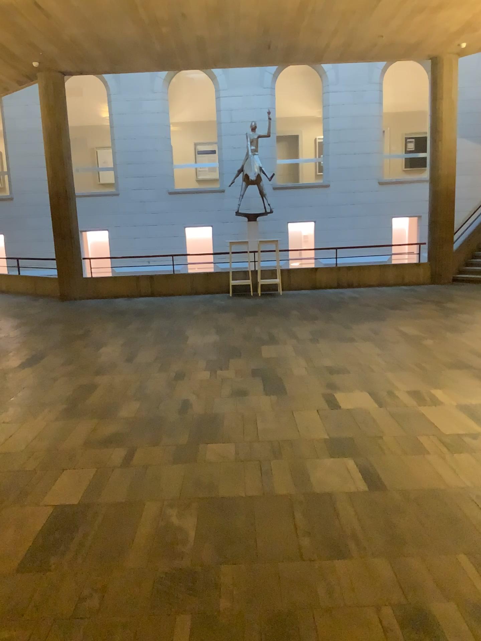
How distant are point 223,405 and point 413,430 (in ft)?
5.16

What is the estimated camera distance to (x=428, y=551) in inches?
97.4

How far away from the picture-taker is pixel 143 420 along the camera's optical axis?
4246mm

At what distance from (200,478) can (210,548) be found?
0.73m

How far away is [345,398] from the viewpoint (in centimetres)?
458

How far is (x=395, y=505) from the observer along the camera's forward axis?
287 cm

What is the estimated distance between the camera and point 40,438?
12.9ft

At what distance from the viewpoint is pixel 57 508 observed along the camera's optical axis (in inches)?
117

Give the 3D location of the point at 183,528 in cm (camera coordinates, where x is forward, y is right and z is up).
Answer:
(273, -29, -111)

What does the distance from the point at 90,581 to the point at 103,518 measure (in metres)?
0.51

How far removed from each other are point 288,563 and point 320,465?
3.28ft

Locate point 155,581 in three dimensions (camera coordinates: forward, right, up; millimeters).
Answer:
(2344, -371, -1179)

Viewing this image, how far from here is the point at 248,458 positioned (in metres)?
3.53

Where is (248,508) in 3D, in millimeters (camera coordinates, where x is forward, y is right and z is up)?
(2900, 47, -1063)

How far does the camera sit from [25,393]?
4.94m

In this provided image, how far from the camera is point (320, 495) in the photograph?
118 inches
